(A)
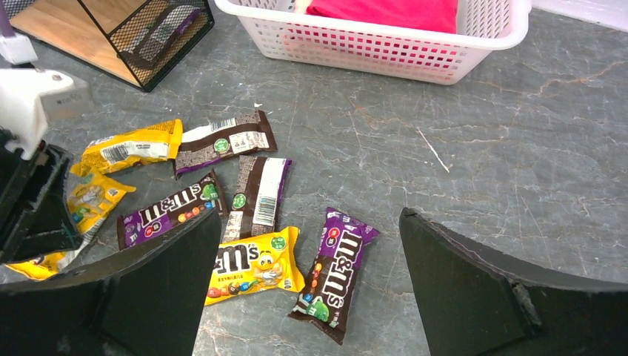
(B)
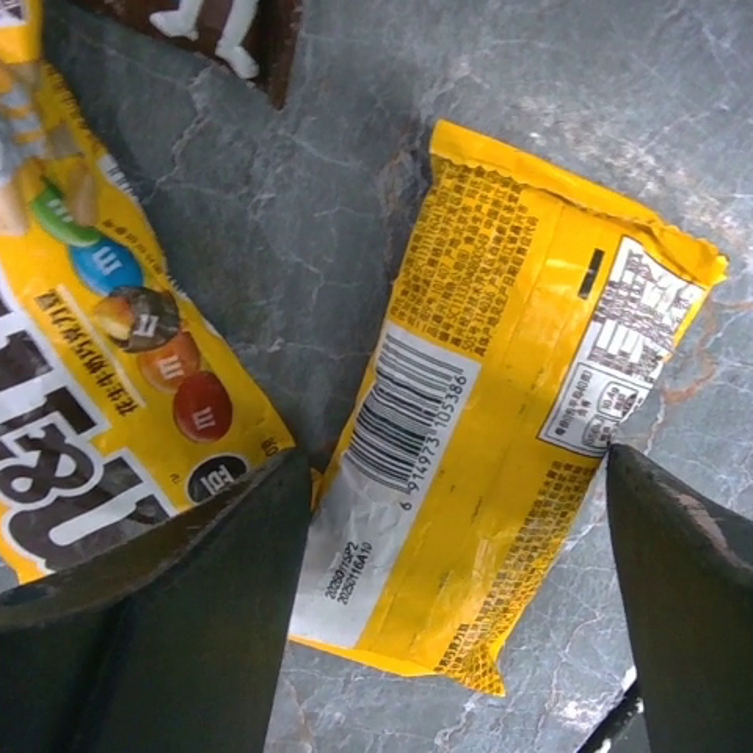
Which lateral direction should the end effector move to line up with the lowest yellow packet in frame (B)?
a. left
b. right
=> b
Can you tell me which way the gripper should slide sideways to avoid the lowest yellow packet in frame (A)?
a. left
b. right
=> b
